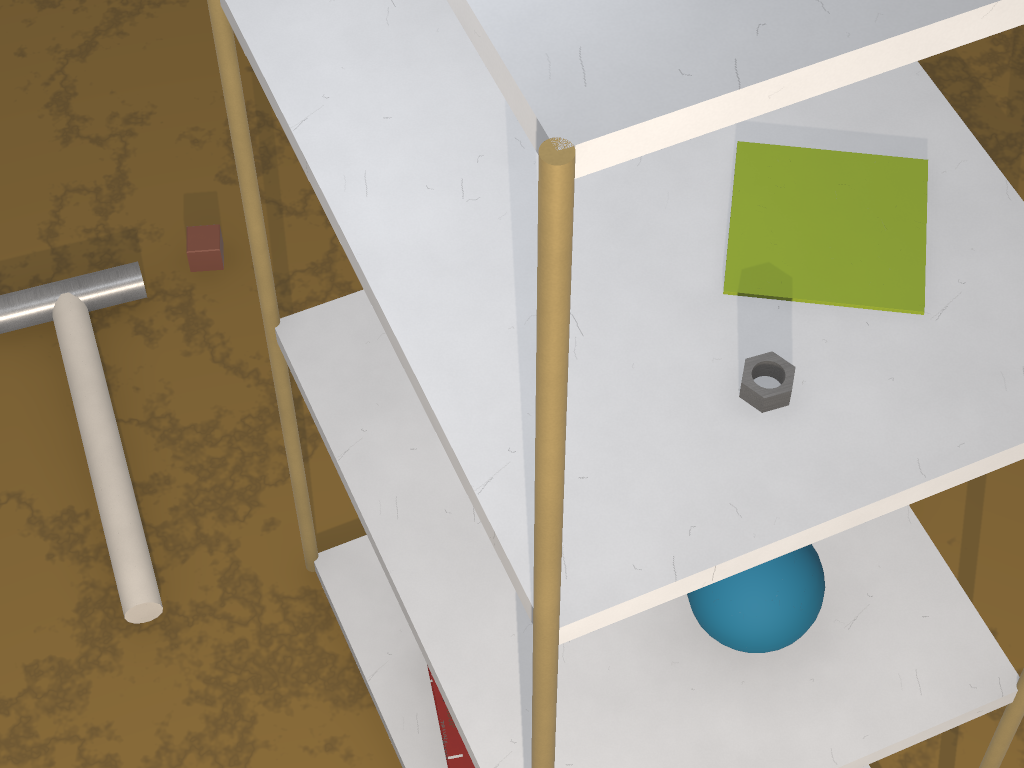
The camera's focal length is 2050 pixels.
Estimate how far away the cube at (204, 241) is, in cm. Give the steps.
True size ≈ 3.2 cm
Opposite edges: (203, 225), (206, 270)
Size in pixels = √((206 - 203)² + (270 - 225)²) = 45 px
Distance from the camera = focal length · true size / size in pixels = 2050 · 3.2 / 45 = 145.8 cm
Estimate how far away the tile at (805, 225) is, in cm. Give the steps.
True size ≈ 7.9 cm
Opposite edges: (730, 218), (925, 237)
Size in pixels = √((925 - 730)² + (237 - 218)²) = 196 px
Distance from the camera = focal length · true size / size in pixels = 2050 · 7.9 / 196 = 82.6 cm
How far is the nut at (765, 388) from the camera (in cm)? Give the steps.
True size ≈ 2.4 cm
Opposite edges: (762, 412), (772, 351)
Size in pixels = √((772 - 762)² + (412 - 351)²) = 62 px
Distance from the camera = focal length · true size / size in pixels = 2050 · 2.4 / 62 = 79.4 cm
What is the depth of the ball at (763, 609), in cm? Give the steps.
True size ≈ 6.0 cm
Opposite edges: (707, 632), (824, 585)
Size in pixels = √((824 - 707)² + (632 - 585)²) = 126 px
Distance from the camera = focal length · true size / size in pixels = 2050 · 6.0 / 126 = 97.6 cm
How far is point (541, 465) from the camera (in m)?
0.626
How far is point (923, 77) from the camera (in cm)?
87.5
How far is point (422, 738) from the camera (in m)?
1.264
